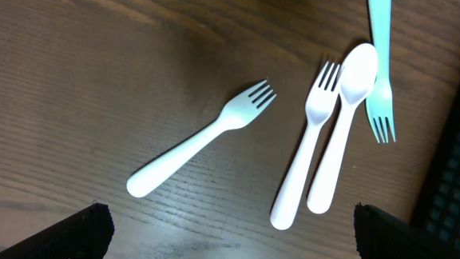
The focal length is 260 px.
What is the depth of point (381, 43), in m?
0.235
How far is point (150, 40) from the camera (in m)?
0.227
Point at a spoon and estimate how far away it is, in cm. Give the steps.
Location: (358, 67)
Edges: (322, 213), (365, 43)
Span in pixels = √((365 − 322)² + (213 − 43)²) = 175 px
Physical span ≈ 16.0 cm
Distance from the camera = focal length × physical span ÷ span in pixels = 260 × 16.0 ÷ 175 = 23.8 cm
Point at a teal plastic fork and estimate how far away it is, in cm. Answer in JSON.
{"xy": [380, 99], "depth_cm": 23.8}
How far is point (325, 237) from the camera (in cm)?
25.4
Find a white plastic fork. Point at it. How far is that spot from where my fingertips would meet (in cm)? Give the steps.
Where the fingertips would meet: pixel (227, 218), depth ≈ 9.5 cm
White plastic fork: pixel (321, 99), depth ≈ 23.7 cm
Forward = object depth − fingertip depth = 23.7 − 9.5 = 14.2 cm
Right of the fingertips ≈ 8.5 cm
Down from the fingertips ≈ -5.8 cm
Straight-line distance = √(forward² + right² + down²) = √(14.2² + 8.5² + (-5.8)²) = 17.5 cm
